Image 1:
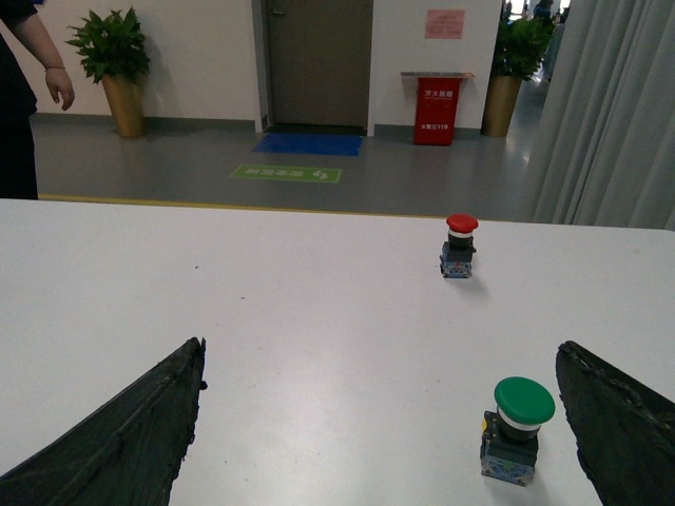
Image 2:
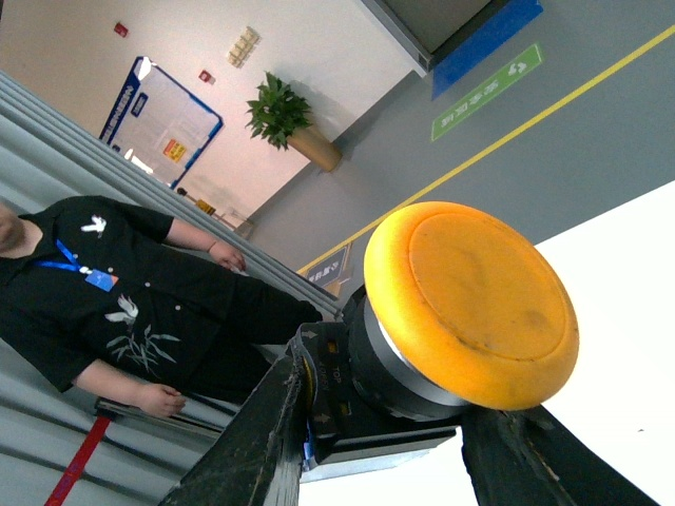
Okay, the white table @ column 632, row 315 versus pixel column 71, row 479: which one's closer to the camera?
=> white table @ column 632, row 315
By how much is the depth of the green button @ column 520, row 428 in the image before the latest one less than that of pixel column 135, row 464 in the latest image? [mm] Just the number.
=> 1156
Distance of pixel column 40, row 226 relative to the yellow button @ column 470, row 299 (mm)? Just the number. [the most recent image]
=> 1397
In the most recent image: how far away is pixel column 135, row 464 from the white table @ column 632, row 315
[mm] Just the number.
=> 1542
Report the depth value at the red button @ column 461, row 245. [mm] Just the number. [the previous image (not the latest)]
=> 501
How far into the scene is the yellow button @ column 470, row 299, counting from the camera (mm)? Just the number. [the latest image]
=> 67
